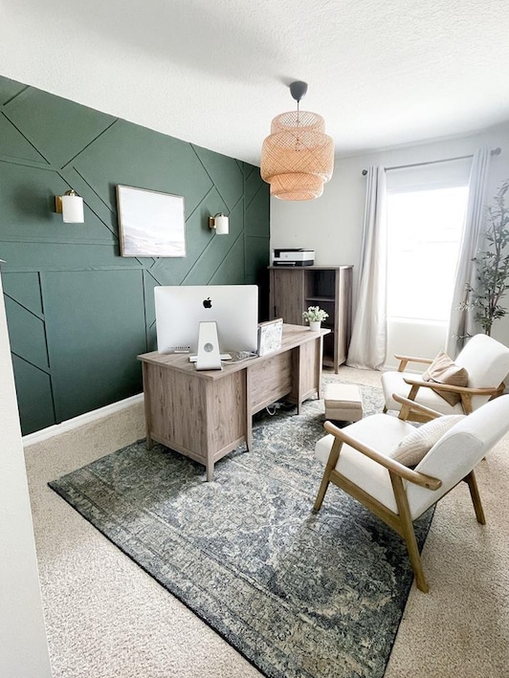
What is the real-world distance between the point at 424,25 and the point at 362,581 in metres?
2.86

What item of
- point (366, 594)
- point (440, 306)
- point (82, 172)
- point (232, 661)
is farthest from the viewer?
point (440, 306)

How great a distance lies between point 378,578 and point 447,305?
3.23m

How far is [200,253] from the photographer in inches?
158

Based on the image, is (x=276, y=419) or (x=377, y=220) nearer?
(x=276, y=419)

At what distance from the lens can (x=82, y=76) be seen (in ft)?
7.56

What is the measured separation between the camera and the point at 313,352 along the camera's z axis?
11.0ft

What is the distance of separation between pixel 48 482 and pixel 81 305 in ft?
4.70

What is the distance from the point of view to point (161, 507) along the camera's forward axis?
2054 millimetres

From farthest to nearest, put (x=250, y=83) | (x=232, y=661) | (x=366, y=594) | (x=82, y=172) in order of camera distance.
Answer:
(x=82, y=172) → (x=250, y=83) → (x=366, y=594) → (x=232, y=661)

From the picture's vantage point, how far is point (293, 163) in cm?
221

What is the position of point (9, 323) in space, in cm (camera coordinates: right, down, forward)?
(-186, -12, 258)

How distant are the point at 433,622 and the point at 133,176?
3.74m

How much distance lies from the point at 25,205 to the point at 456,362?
3.62 m

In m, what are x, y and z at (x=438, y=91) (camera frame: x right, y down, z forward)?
(1.44, -1.94, 2.58)

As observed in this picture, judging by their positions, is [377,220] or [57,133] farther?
[377,220]

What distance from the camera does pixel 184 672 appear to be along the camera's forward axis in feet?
4.22

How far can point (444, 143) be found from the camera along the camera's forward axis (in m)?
3.67

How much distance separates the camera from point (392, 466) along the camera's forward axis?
1.52 m

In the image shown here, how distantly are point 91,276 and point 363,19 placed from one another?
266 centimetres

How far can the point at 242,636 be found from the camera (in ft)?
4.55

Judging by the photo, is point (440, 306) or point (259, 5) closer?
point (259, 5)

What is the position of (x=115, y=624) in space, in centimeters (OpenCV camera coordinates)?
(-56, 115, 144)
